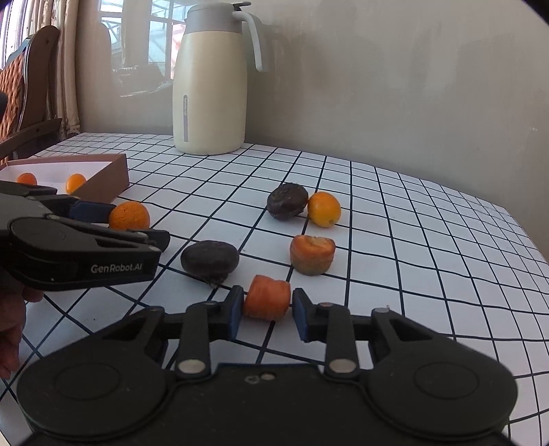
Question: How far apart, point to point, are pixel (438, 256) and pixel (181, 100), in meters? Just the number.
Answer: 0.427

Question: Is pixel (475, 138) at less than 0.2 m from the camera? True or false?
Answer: false

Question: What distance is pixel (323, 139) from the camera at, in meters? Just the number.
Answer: 0.475

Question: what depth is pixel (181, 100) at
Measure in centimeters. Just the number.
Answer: 36.4

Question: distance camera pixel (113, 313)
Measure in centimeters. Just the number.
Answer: 14.9

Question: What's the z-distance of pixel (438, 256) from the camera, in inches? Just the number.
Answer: 9.0

